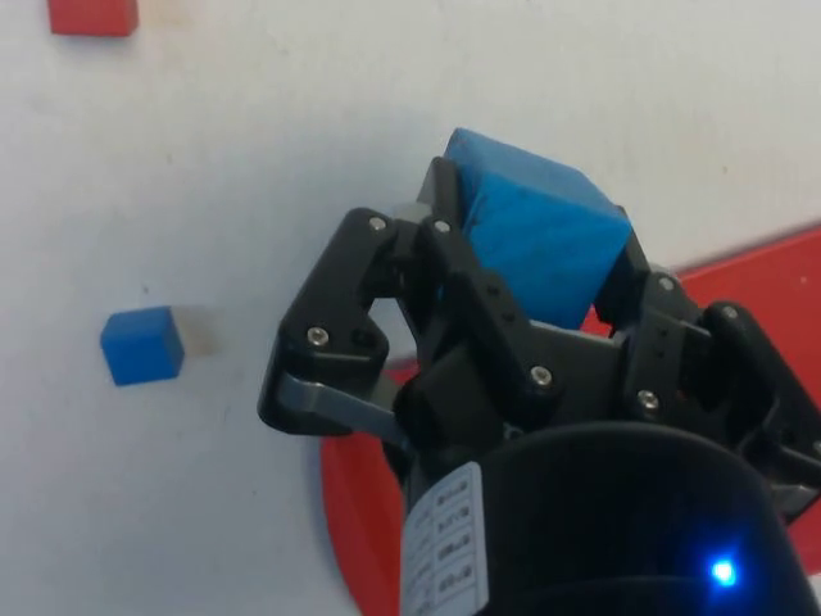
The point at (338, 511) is 2.8 cm above the table.
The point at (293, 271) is 0.0 cm above the table.
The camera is 37.2 cm above the table.
